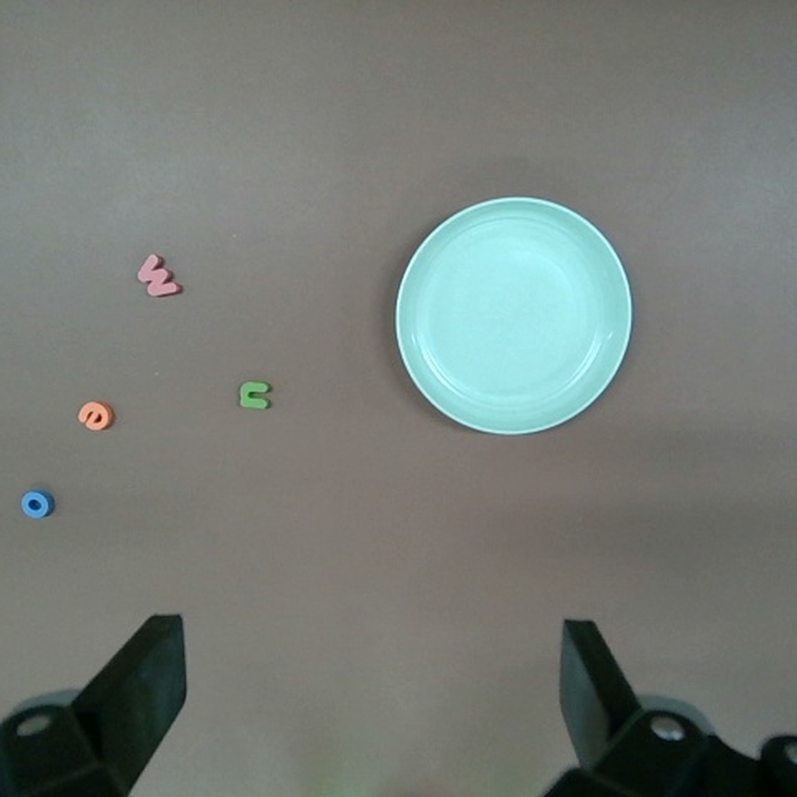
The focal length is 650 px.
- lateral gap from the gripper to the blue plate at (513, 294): 9.5 centimeters to the right
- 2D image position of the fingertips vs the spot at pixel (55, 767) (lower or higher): higher
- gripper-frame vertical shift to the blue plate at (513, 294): 10.5 centimeters up
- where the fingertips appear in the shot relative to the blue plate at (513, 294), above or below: below
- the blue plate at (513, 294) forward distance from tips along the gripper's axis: 40.4 centimeters
